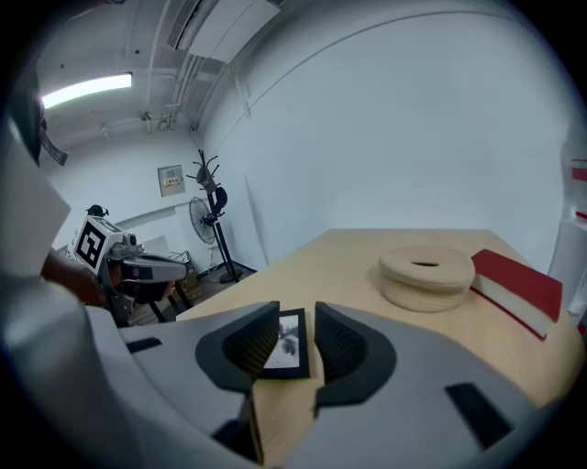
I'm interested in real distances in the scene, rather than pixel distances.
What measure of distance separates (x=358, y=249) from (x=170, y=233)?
310.9 centimetres

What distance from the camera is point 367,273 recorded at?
1.311 feet

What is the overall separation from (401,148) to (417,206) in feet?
1.071

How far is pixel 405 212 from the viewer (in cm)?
65.6

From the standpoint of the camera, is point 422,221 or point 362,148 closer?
point 422,221

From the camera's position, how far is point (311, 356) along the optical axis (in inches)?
7.58

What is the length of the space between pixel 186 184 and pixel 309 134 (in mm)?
2723

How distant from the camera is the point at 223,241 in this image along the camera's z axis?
4.698 feet

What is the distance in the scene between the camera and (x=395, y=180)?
2.117 feet

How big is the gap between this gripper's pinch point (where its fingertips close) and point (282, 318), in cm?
23.3

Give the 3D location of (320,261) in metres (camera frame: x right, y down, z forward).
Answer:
(0.103, 0.112, 0.554)

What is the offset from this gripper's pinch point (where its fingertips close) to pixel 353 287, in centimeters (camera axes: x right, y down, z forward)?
(16.9, 9.5, 24.9)

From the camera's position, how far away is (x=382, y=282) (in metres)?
0.284

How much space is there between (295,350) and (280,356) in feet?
0.098

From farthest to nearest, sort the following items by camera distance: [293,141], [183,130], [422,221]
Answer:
[183,130]
[293,141]
[422,221]

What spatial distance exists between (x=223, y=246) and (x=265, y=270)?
1.098 meters

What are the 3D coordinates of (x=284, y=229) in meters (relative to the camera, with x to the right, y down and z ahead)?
(-0.106, -0.048, 1.390)

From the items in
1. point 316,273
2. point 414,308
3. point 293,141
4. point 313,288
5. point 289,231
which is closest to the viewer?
point 414,308

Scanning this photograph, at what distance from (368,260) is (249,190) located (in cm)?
155.3

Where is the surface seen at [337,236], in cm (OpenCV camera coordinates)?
(25.6, 1.6, 81.0)

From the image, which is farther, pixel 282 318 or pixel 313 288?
pixel 313 288

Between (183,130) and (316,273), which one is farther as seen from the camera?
(183,130)

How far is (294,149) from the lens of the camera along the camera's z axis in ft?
3.331

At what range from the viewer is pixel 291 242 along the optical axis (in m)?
1.391

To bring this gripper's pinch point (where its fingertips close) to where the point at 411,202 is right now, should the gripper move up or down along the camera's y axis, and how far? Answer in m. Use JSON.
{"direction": "up", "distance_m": 0.226}

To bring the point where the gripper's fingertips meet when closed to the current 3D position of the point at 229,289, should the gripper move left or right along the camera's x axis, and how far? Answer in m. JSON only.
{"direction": "left", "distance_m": 0.239}

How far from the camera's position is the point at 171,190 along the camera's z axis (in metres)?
2.126
